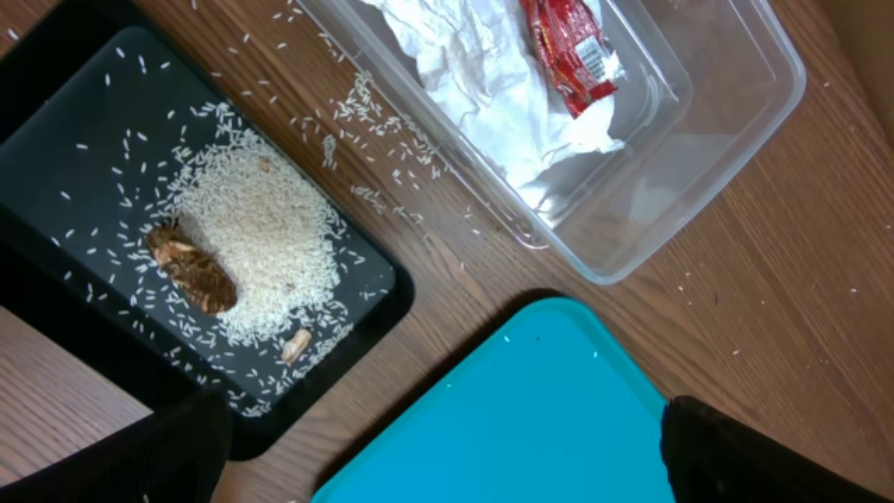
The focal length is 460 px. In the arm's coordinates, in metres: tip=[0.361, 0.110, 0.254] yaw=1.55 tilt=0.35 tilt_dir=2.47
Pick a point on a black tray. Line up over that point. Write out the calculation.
Black tray: pixel (66, 112)
Spot straight below the gripper: (376, 240)
Gap right in the image ≈ -0.191 m
Gap up in the image ≈ 0.085 m
Image right, in the arm's axes = (cos(yaw), sin(yaw)) = (cos(1.55), sin(1.55)) = (0.021, 1.000)
Image up, in the arm's axes = (-sin(yaw), cos(yaw)) = (-1.000, 0.021)
Move = gap right × image right + gap up × image up = -0.191 × (0.021, 1.000) + 0.085 × (-1.000, 0.021) = (-0.089, -0.189) m
Goal = tip + move = (0.361, 0.110) + (-0.089, -0.189) = (0.272, -0.079) m
Length of the move = √((-0.089)² + (-0.189)²) = 0.209 m
Lined up before the move (within 0.02 m)? 0.209 ≥ 0.02, so no
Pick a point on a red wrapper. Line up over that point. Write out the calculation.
Red wrapper: pixel (576, 55)
Spot straight below the gripper: (376, 240)
Gap right in the image ≈ 0.138 m
Gap up in the image ≈ 0.131 m
Image right, in the arm's axes = (cos(yaw), sin(yaw)) = (cos(1.55), sin(1.55)) = (0.021, 1.000)
Image up, in the arm's axes = (-sin(yaw), cos(yaw)) = (-1.000, 0.021)
Move = gap right × image right + gap up × image up = 0.138 × (0.021, 1.000) + 0.131 × (-1.000, 0.021) = (-0.128, 0.141) m
Goal = tip + move = (0.361, 0.110) + (-0.128, 0.141) = (0.233, 0.251) m
Length of the move = √((-0.128)² + 0.141²) = 0.190 m
Lined up before the move (within 0.02 m)? 0.190 ≥ 0.02, so no
